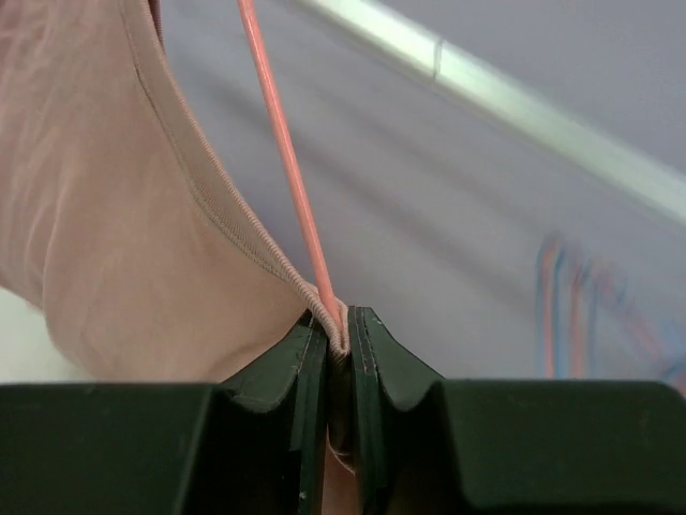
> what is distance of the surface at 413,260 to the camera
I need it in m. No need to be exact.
0.60 metres
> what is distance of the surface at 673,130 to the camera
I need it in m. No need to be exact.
0.39 metres
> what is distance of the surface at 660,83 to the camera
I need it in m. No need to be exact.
0.39 metres
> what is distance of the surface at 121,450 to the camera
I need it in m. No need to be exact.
0.03 metres
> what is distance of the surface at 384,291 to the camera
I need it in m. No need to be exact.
0.65 metres
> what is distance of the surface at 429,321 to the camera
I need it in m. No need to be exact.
0.63 metres
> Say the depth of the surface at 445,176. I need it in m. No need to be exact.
0.51 metres
